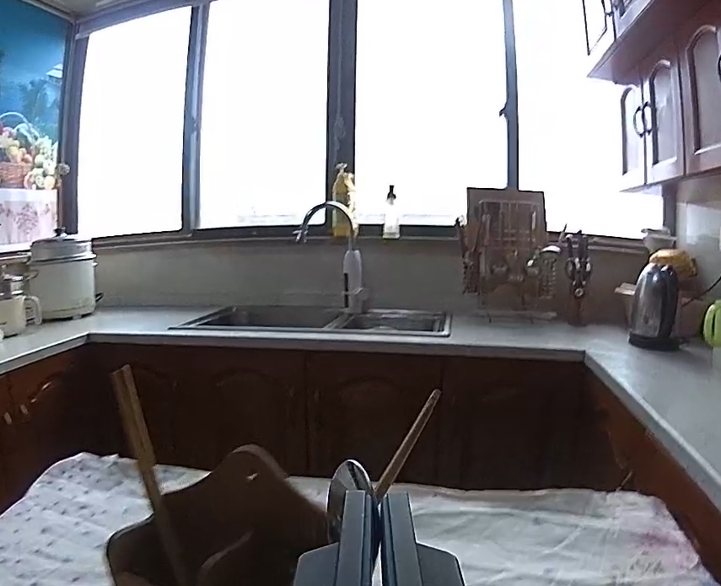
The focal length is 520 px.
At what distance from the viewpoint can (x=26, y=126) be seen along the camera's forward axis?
187.6cm

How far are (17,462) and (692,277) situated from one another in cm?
212.2

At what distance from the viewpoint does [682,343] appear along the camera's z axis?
4.215ft

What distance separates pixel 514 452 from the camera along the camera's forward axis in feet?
4.133

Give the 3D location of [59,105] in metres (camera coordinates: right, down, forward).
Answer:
(-1.428, -0.952, 2.086)

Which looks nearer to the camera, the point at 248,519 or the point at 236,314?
the point at 248,519

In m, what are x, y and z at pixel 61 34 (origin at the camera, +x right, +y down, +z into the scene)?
(-1.429, -1.312, 1.995)

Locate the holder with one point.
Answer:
(223,543)

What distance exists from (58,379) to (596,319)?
1.691 meters

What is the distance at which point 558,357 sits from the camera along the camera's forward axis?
121.5 cm

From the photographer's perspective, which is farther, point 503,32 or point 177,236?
point 177,236

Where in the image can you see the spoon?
[352,484]

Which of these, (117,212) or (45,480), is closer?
(45,480)

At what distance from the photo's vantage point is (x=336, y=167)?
1992mm

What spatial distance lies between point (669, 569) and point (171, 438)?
4.478 feet

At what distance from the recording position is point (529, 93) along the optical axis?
1.866m

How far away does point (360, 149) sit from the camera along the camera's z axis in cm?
199.6

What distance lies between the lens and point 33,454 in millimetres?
1167

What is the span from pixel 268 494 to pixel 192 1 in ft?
7.772
